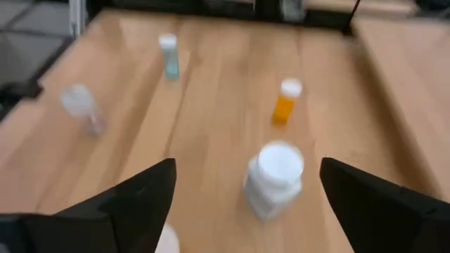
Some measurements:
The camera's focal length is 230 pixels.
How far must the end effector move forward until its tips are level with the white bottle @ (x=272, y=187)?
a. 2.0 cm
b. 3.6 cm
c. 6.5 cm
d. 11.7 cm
c
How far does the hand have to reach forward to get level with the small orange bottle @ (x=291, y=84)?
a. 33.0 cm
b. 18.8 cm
b
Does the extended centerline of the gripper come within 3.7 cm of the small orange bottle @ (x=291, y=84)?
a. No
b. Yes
a
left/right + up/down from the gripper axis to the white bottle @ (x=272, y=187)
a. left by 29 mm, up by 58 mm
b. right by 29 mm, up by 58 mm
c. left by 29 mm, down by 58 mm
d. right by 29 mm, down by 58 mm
d
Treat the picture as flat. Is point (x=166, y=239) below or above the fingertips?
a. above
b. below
b
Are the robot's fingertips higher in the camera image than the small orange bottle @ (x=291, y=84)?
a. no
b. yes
a
